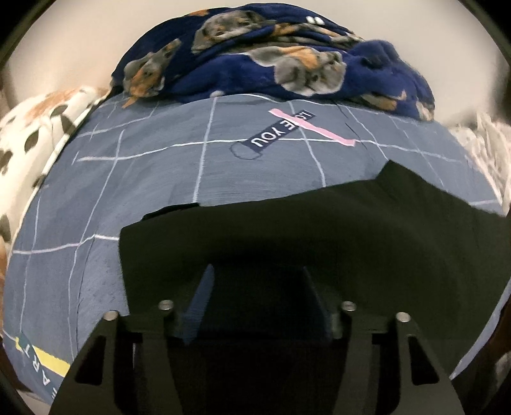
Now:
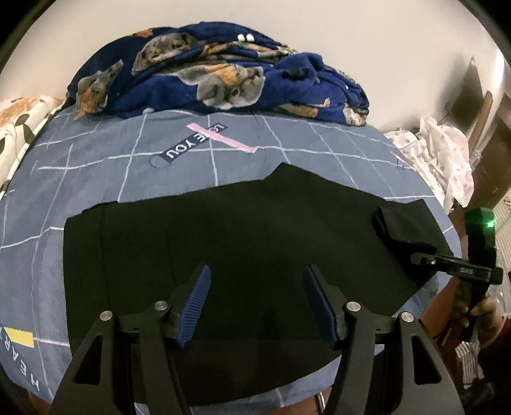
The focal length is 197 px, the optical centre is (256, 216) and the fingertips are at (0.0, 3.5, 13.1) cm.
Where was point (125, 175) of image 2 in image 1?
[200, 166]
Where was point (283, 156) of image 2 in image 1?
[381, 152]
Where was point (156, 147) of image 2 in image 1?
[237, 133]
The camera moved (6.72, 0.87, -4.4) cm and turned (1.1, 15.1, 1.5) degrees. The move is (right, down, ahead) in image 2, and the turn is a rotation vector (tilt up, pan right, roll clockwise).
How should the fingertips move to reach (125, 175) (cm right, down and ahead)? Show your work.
In image 1: (200, 166)
Lens distortion: too large to triangulate
Estimated depth: about 21.7 cm
Right of the camera: about -17.4 cm
Down from the camera: about -5.4 cm
From the fingertips = (right, down, depth) - fingertips = (-17.4, -5.4, 21.7) - (0.0, 3.5, 13.1) = (-17.4, -8.9, 8.6) cm
Is that point where the fingertips would close? no
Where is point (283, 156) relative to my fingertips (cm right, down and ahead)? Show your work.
In image 1: (381, 152)
Lens distortion: too large to triangulate
Estimated depth: about 32.1 cm
Right of the camera: about 4.7 cm
Down from the camera: about -10.2 cm
From the fingertips = (right, down, depth) - fingertips = (4.7, -10.2, 32.1) - (0.0, 3.5, 13.1) = (4.7, -13.7, 19.0) cm
Is that point where the fingertips would close? no
